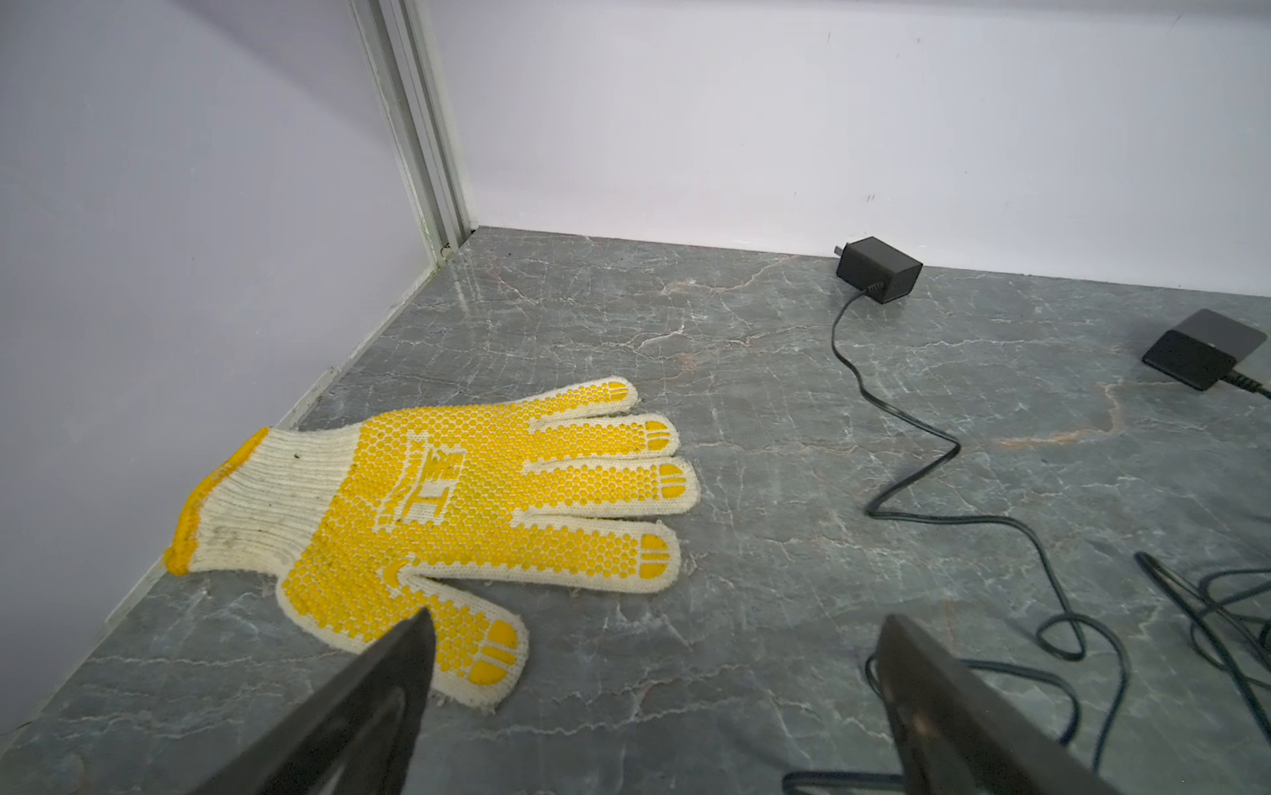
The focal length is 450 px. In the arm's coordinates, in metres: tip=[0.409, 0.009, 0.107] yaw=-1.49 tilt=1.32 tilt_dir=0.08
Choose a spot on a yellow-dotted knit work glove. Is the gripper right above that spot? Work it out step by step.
Yellow-dotted knit work glove: pixel (440, 509)
Going straight down, the gripper lands at: (636, 763)
Gap right in the image ≈ -0.094 m
Gap up in the image ≈ 0.091 m
Image right, in the arm's axes = (cos(yaw), sin(yaw)) = (cos(-1.49), sin(-1.49)) = (0.081, -0.997)
Image up, in the arm's axes = (-sin(yaw), cos(yaw)) = (0.997, 0.081)
Move = gap right * image right + gap up * image up = -0.094 * (0.081, -0.997) + 0.091 * (0.997, 0.081) = (0.083, 0.101) m
Goal = tip + move = (0.409, 0.009) + (0.083, 0.101) = (0.492, 0.110) m
Length of the move = sqrt(0.083^2 + 0.101^2) = 0.131 m
Lined up (within 0.02 m)? 0.131 >= 0.02, so no
